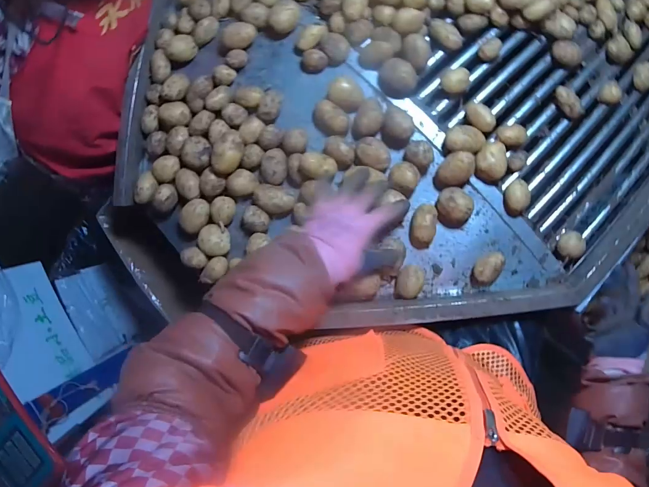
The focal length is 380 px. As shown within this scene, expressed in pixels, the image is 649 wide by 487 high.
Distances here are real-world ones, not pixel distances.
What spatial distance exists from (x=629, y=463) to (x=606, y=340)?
0.169 m

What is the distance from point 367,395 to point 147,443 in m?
0.162

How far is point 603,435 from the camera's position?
31.2 centimetres

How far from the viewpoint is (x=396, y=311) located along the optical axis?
0.508 meters

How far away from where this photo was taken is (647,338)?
1.116ft

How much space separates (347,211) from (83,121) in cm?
44.0

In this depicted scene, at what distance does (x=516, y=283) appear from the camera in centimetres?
52.8

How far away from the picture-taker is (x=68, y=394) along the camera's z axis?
620 mm

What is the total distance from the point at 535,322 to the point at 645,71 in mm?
638

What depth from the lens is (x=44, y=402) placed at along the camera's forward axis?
55.6 centimetres

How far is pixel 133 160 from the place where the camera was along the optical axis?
0.572 meters

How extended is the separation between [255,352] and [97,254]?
3.237 feet

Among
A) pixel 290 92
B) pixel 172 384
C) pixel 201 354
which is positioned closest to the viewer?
pixel 172 384

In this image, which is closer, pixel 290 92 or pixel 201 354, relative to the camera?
pixel 201 354

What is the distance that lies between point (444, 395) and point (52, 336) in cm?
86.6

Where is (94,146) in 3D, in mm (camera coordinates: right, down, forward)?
(-391, -160, 539)

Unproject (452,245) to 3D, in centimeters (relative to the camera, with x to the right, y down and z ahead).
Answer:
(18.7, 0.3, 53.5)

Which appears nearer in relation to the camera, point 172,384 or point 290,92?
point 172,384

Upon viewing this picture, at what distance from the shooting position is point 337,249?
1.457 ft

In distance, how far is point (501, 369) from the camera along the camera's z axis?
450 mm

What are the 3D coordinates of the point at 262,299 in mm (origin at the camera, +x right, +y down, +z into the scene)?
(-62, 56, 374)

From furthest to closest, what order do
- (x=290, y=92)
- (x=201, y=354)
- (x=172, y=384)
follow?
(x=290, y=92), (x=201, y=354), (x=172, y=384)
